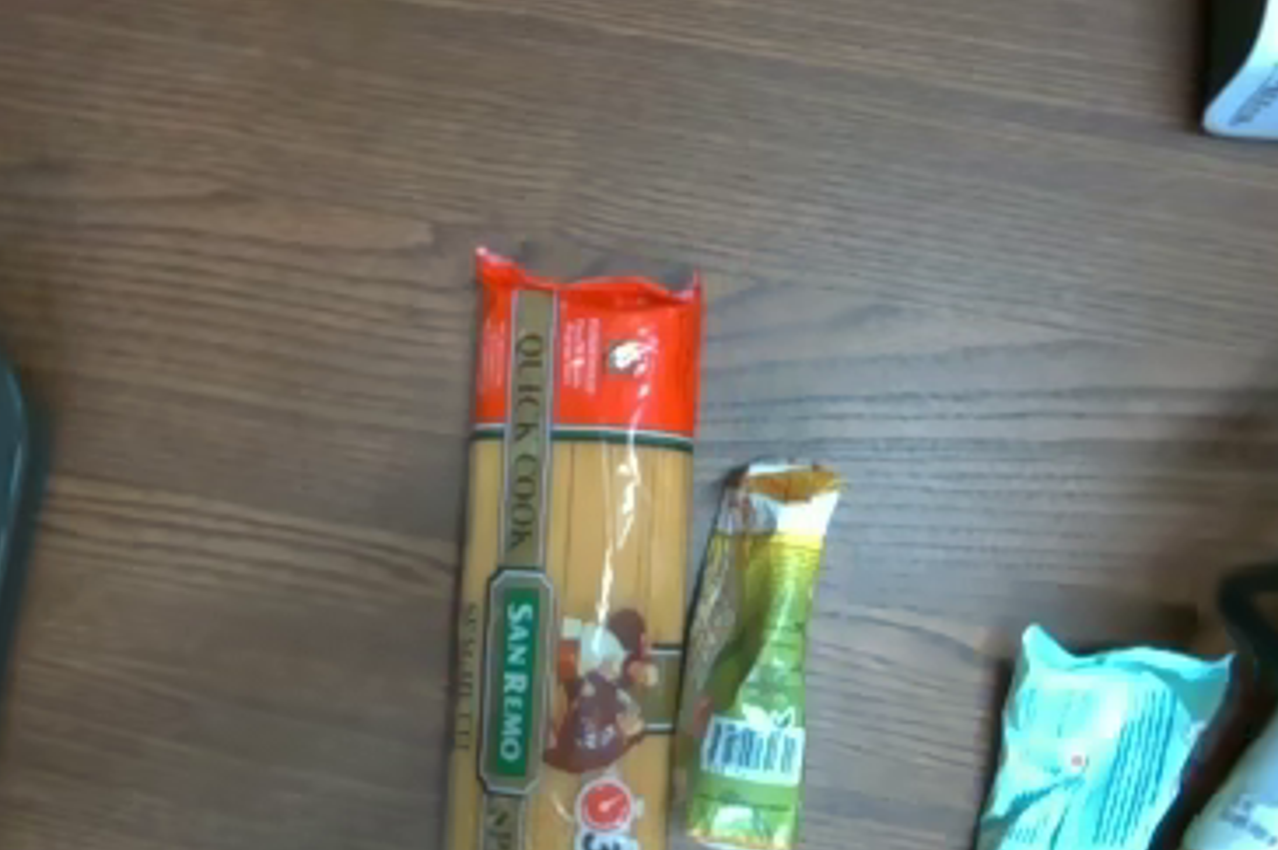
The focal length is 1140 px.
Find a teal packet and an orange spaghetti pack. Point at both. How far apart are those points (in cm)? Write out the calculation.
Teal packet: pixel (1108, 715), depth ~ 42.1 cm
Orange spaghetti pack: pixel (586, 372), depth ~ 41.0 cm
Difference in the image plane ~ 23.0 cm
Depth difference = 42.1 - 41.0 = 1.1 cm
Total distance = sqrt(difference in the image plane**2 + depth difference**2) = sqrt(23.0**2 + 1.1**2) = 23.0 cm
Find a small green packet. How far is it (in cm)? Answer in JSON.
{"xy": [744, 718], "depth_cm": 38.6}
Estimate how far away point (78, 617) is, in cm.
43.8
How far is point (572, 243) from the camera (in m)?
0.45
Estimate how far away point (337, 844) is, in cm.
43.6
